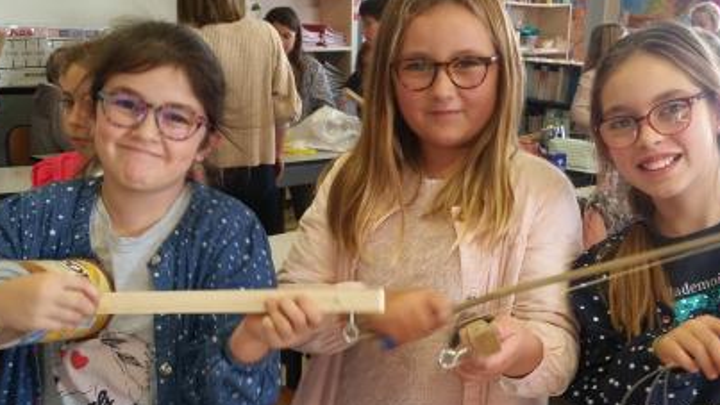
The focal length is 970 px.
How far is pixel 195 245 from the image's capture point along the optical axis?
4.27ft

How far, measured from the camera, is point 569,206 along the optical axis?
1.27m

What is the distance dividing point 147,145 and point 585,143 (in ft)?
12.1

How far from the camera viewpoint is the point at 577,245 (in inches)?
50.2

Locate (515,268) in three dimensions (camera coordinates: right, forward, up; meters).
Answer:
(0.20, 1.23, -0.08)

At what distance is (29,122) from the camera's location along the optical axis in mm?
5629

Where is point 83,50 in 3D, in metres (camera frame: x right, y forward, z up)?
(-0.42, 1.52, 0.23)

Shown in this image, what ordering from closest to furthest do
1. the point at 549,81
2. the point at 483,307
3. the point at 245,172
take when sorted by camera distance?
the point at 483,307 < the point at 245,172 < the point at 549,81

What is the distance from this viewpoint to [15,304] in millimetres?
1102

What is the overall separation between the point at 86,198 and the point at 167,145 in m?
0.14

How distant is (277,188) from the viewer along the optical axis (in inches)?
169

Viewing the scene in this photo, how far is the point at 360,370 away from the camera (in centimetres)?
130

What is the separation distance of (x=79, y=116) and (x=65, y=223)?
0.88 feet

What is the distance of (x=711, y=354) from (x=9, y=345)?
81 centimetres

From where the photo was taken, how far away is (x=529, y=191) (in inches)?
49.3

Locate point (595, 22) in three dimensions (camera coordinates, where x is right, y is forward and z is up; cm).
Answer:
(218, 886, 167)

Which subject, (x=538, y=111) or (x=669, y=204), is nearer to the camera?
(x=669, y=204)

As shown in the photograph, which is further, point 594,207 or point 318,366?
point 594,207

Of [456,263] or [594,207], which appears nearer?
[456,263]

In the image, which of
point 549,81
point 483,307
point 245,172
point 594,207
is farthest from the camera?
point 549,81

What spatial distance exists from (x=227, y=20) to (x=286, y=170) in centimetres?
101

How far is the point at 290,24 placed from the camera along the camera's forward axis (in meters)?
5.73

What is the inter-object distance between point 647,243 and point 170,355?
65cm
